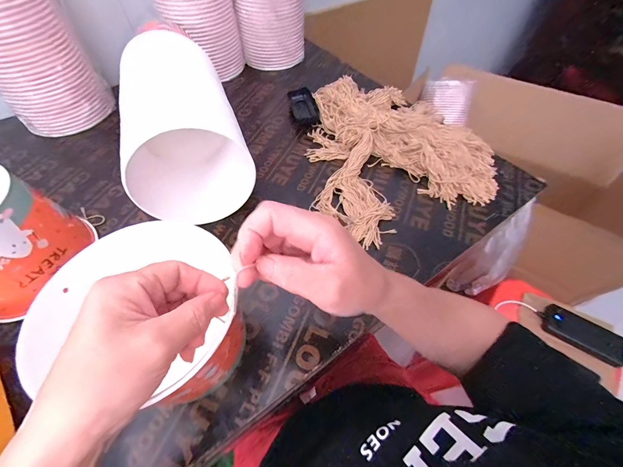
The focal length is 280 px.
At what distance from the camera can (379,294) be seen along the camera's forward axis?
211 millimetres

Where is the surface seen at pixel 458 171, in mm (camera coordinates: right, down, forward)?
(251, -107, 480)

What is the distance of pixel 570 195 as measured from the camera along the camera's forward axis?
117.7 centimetres

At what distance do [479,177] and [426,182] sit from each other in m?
0.084

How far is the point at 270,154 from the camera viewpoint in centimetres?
55.2

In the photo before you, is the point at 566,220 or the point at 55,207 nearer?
the point at 55,207

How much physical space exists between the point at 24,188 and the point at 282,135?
40.6 cm

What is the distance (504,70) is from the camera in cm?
98.6

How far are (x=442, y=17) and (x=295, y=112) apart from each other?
0.884 meters

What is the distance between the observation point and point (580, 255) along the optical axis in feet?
2.130

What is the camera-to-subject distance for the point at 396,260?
41.3 cm

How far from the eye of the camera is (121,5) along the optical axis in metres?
0.638

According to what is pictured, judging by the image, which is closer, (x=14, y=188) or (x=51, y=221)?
(x=14, y=188)

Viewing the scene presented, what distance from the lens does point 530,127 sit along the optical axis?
1004 mm

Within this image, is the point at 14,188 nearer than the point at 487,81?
Yes

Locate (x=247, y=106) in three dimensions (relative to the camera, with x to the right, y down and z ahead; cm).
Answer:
(-14.9, -29.5, 64.9)

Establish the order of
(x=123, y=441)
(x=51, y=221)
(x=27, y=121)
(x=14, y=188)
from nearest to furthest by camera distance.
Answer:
(x=123, y=441), (x=14, y=188), (x=51, y=221), (x=27, y=121)

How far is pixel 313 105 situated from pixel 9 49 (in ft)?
1.702

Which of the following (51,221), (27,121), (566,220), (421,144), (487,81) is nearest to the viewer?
(51,221)

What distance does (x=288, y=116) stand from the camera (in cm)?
61.2

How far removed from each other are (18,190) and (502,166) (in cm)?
71.4

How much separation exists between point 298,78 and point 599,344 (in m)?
0.954

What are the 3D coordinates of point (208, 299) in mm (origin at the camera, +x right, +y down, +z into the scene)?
(-75, 48, 203)
